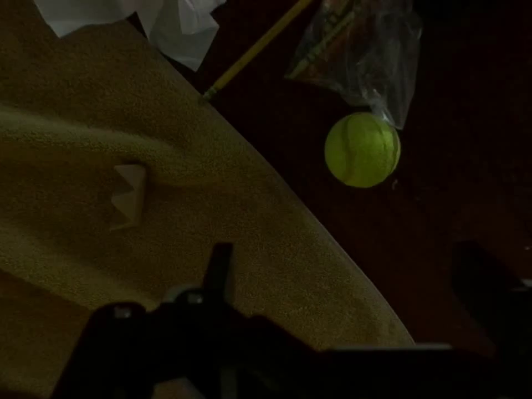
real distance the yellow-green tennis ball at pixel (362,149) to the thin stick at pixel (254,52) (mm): 118
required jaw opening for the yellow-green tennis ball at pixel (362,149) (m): 0.062
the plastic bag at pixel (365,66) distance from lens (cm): 30.2
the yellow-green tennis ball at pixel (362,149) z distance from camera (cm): 32.2
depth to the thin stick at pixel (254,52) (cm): 33.1
